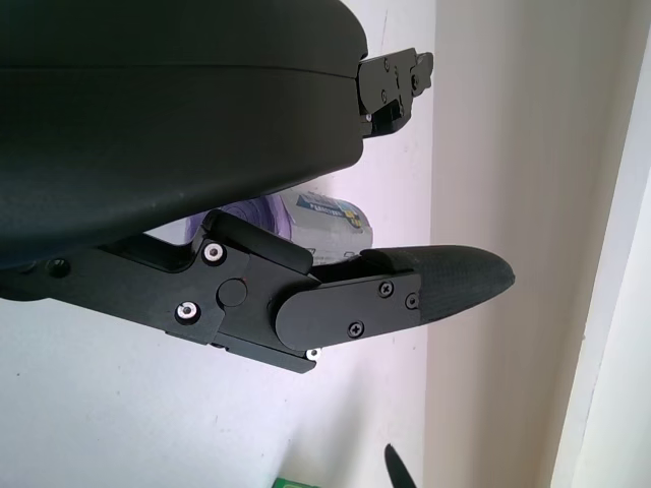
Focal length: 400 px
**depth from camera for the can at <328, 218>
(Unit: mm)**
Approximately 195mm.

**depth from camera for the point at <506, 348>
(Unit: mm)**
Approximately 549mm.

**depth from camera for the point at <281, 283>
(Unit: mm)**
Approximately 84mm.

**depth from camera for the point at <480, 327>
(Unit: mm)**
Approximately 552mm.

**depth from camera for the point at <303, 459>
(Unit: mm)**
Approximately 280mm.

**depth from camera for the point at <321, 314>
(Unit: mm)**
Approximately 87mm.

